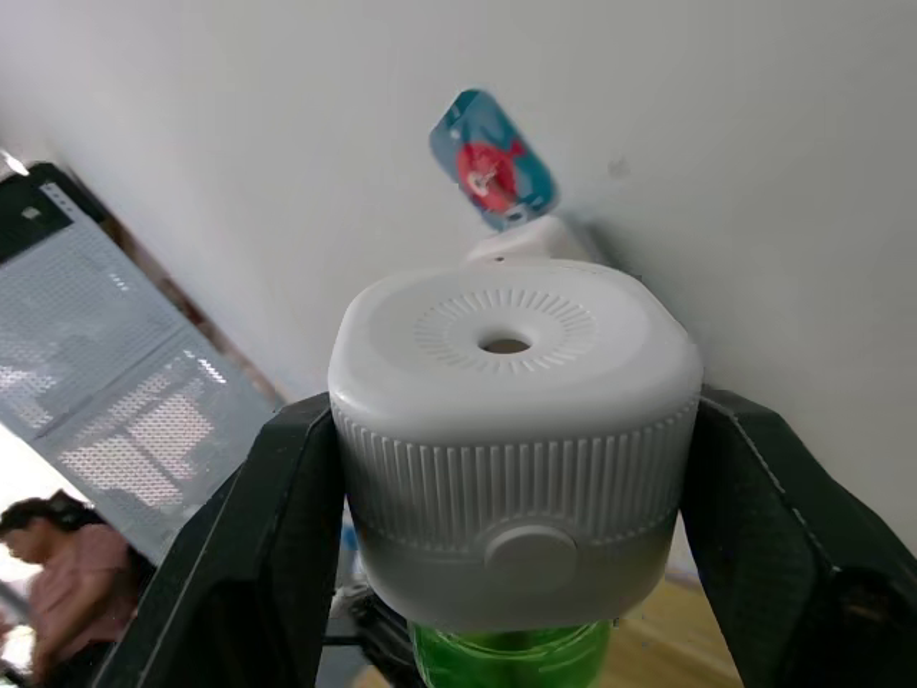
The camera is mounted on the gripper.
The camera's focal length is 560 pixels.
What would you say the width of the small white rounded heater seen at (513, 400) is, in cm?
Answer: The width across the small white rounded heater seen at (513, 400) works out to 4.8 cm.
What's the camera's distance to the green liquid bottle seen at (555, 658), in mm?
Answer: Along the camera's viewing axis, the green liquid bottle seen at (555, 658) is 92 mm out.
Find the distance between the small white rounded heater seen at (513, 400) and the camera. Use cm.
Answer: In camera coordinates, the small white rounded heater seen at (513, 400) has a depth of 7.1 cm.
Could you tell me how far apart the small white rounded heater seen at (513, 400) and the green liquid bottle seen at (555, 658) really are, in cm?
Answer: Between the small white rounded heater seen at (513, 400) and the green liquid bottle seen at (555, 658), the distance is 5.1 cm.
